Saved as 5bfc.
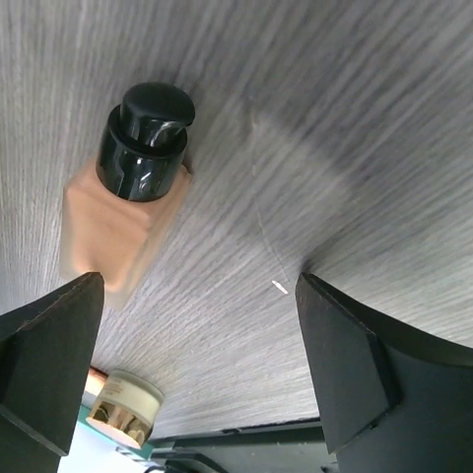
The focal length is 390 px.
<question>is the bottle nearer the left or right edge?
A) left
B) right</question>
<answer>A) left</answer>
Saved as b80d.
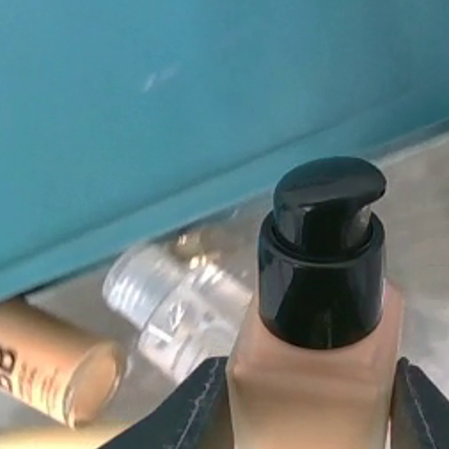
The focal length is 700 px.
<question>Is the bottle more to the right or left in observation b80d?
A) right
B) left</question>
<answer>A) right</answer>
